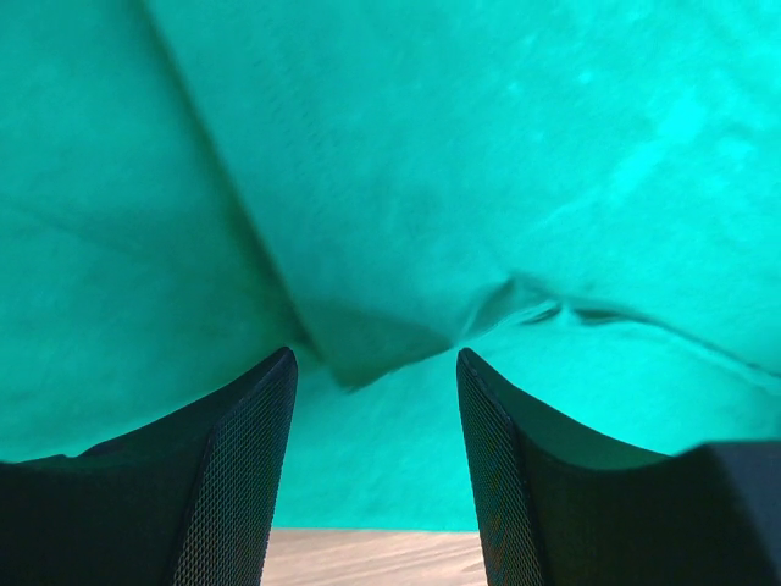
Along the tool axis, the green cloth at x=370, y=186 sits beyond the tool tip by 3.7 centimetres.
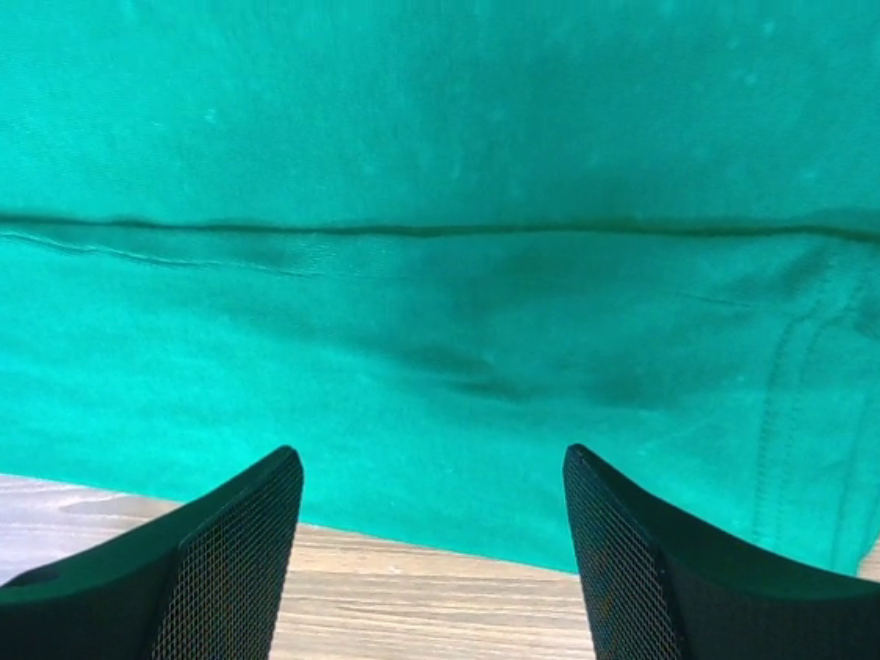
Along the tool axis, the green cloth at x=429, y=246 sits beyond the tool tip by 4.0 centimetres.
